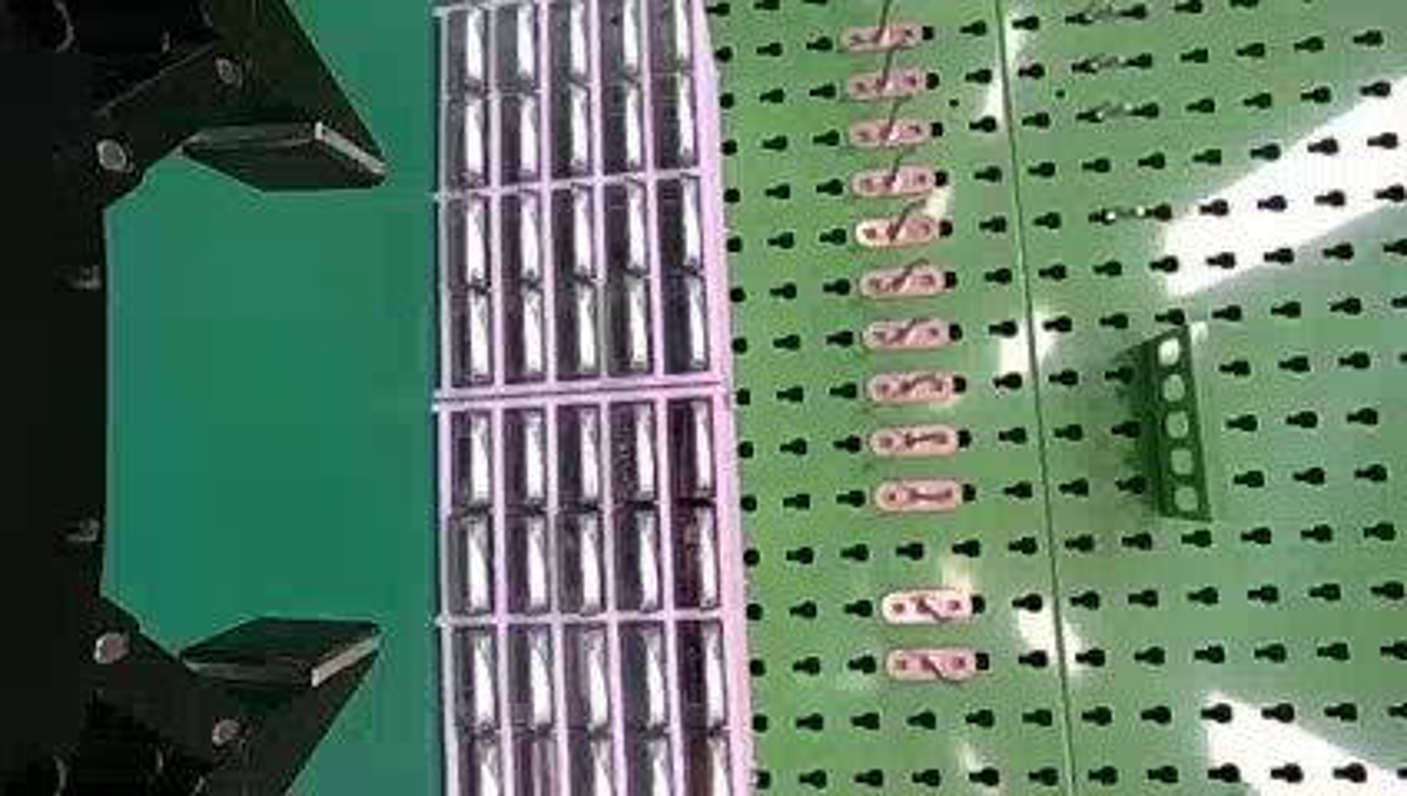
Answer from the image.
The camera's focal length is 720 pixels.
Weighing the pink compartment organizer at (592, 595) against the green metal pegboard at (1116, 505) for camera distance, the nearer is the pink compartment organizer.
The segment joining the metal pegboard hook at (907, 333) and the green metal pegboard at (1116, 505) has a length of 9.5 inches.
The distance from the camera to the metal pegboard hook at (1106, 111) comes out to 26.6 inches.
